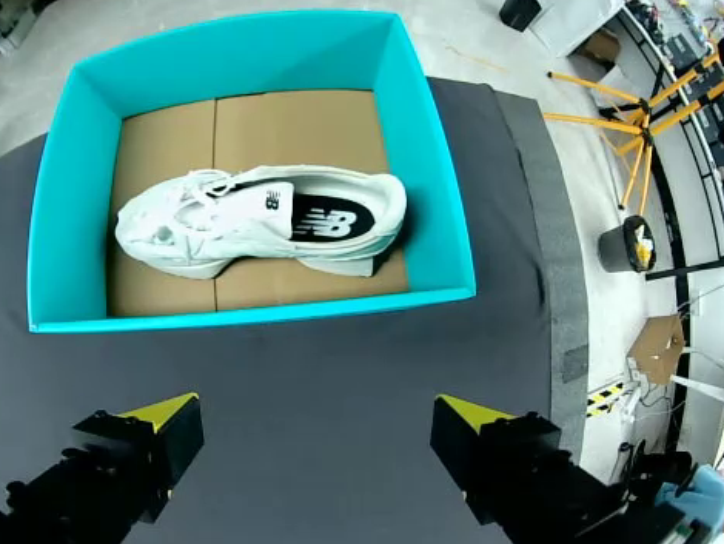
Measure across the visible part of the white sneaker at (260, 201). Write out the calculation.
Real size ≈ 7.6 cm
Edges: (260, 167), (261, 257)
Apparent size = √((261 - 260)² + (257 - 167)²) = 90 px
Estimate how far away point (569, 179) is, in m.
1.23
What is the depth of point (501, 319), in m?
0.36
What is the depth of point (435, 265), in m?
0.27
